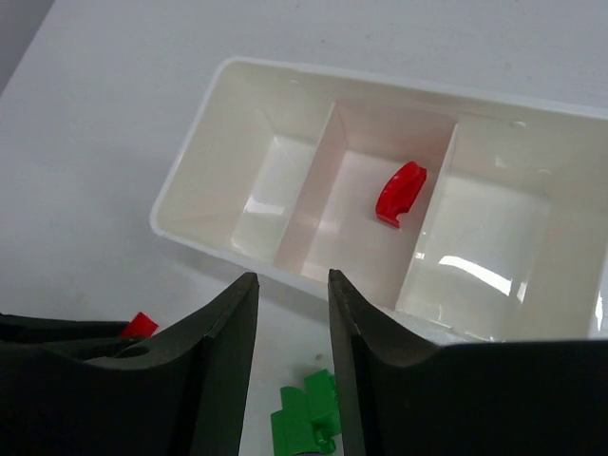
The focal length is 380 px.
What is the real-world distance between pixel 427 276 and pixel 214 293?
0.18 m

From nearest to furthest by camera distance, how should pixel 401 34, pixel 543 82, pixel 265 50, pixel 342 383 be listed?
pixel 342 383 → pixel 543 82 → pixel 401 34 → pixel 265 50

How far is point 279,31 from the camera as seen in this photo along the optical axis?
38.7 cm

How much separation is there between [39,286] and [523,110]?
0.46 metres

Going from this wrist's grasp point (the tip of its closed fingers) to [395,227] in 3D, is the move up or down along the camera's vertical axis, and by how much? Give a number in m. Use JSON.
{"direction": "up", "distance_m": 0.022}

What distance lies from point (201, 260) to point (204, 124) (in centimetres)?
12.8

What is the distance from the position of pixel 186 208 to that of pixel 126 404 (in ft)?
0.80

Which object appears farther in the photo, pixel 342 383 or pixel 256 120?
pixel 256 120

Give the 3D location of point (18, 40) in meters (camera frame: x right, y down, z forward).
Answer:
(-0.402, -0.266, 0.520)

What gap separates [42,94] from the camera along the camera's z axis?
0.47m

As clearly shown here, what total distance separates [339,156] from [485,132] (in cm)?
11.4

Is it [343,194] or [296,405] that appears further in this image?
[343,194]

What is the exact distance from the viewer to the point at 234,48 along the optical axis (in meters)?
0.40

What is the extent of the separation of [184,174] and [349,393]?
0.747 feet

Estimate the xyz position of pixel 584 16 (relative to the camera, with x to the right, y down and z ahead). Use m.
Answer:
(0.227, -0.174, 0.302)

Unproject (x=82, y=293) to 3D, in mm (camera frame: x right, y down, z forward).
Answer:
(-224, 62, 372)

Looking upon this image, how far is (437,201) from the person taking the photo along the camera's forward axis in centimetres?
26.3

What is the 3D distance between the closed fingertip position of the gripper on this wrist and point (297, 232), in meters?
0.12

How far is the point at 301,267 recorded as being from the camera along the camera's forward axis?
307 millimetres

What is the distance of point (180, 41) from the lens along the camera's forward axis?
426 mm

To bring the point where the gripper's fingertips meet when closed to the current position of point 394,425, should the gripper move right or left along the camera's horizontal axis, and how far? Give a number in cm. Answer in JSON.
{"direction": "right", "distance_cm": 1.8}

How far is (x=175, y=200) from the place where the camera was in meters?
0.27

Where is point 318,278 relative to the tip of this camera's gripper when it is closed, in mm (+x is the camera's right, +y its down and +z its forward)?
(16, 20, 155)

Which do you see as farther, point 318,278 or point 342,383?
point 318,278

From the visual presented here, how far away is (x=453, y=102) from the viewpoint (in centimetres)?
22.3

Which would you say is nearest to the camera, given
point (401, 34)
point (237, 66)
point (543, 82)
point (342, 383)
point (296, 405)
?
point (342, 383)

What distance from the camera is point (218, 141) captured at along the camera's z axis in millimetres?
289
